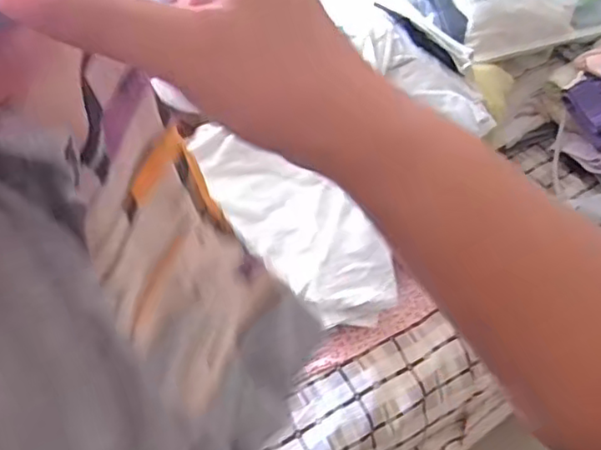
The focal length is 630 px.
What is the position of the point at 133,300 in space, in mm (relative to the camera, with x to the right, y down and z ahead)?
(-79, 36, 312)

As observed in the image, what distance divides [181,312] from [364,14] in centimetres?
59.2

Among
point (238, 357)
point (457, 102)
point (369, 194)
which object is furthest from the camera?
point (457, 102)

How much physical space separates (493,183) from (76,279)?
0.157m

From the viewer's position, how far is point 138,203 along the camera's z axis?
0.960ft

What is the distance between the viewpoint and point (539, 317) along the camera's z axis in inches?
8.47

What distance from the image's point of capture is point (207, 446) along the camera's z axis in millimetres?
444

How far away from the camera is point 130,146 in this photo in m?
0.271

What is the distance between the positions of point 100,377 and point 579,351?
18.2 cm

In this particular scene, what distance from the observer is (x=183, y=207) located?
13.06 inches

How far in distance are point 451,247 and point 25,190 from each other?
5.82 inches

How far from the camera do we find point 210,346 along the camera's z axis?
1.405 feet

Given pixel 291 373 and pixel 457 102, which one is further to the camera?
pixel 457 102

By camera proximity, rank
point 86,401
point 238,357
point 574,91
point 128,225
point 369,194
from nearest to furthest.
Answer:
point 369,194
point 86,401
point 128,225
point 238,357
point 574,91

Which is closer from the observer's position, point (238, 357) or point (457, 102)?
point (238, 357)

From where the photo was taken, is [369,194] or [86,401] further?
[86,401]

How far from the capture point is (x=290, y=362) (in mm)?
471

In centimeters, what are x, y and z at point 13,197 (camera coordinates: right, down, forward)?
(-9.5, -1.0, 22.1)

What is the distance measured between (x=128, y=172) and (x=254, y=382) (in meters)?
0.237

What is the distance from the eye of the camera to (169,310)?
35.9 centimetres

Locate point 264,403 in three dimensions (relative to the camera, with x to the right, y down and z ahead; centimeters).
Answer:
(-2.5, 12.9, 46.9)

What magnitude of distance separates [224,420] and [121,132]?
25.9 centimetres

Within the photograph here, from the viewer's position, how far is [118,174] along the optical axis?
267 millimetres
